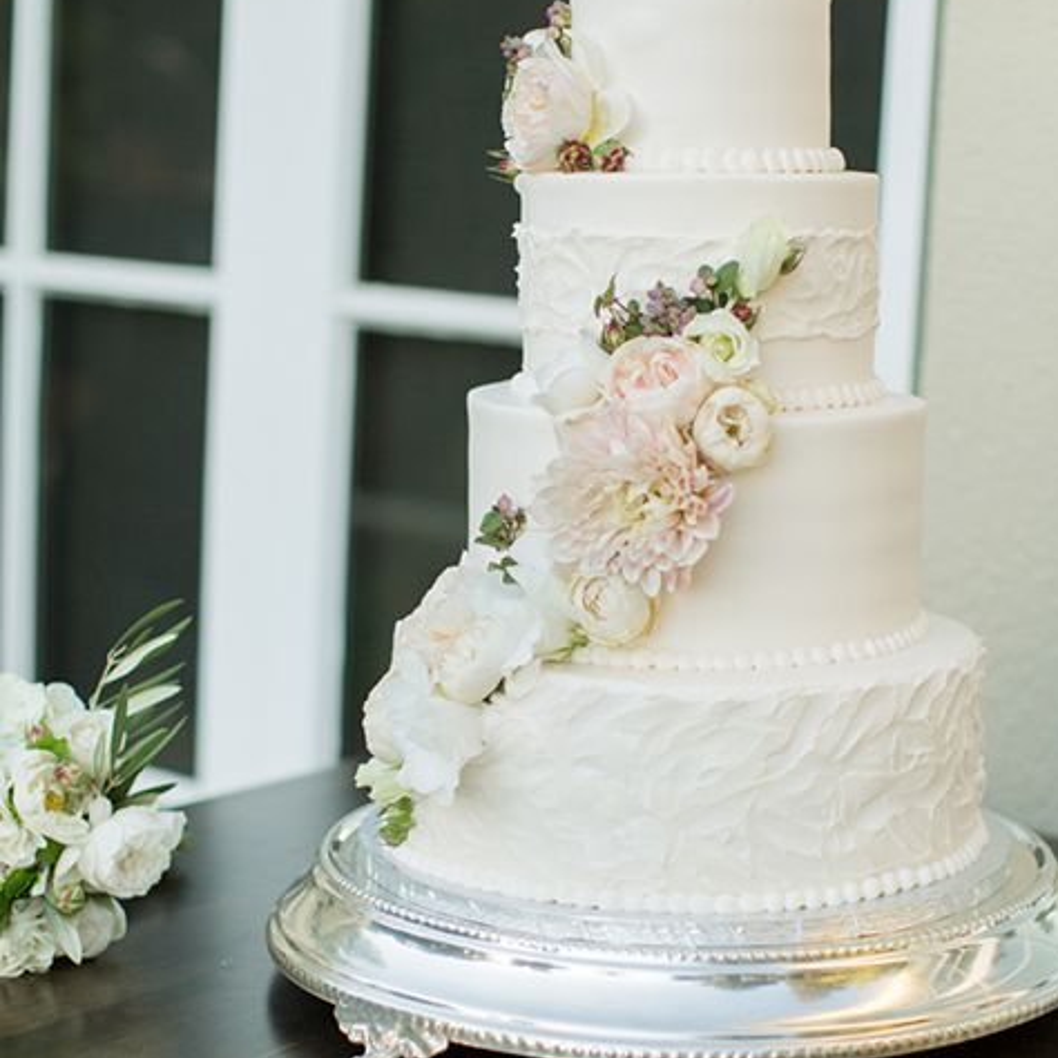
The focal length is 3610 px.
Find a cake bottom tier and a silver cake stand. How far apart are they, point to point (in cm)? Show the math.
Cake bottom tier: at (724, 784), depth ≈ 177.0 cm
Silver cake stand: at (684, 969), depth ≈ 172.5 cm
Offset in the image plane ≈ 8.9 cm
Depth offset = 177.0 - 172.5 = 4.5 cm
Total distance = sqrt(offset in the image plane^2 + depth offset^2) = sqrt(8.9^2 + 4.5^2) = 10.0 cm
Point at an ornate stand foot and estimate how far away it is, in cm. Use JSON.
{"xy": [385, 1036], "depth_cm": 174.7}
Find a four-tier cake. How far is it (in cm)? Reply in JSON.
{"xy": [688, 492], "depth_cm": 174.8}
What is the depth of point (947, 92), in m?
2.253
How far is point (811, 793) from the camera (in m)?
1.786
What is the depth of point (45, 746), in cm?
194.7
